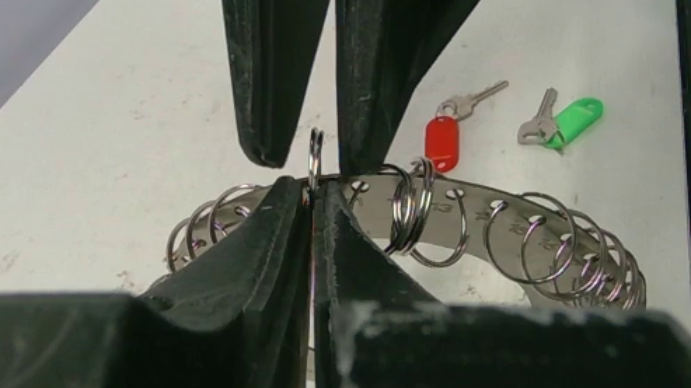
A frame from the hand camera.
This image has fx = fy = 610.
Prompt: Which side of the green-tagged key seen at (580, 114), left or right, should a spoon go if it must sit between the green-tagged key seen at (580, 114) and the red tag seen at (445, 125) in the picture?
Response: left

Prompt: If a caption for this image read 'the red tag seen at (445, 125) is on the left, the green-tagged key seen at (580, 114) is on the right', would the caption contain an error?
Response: no

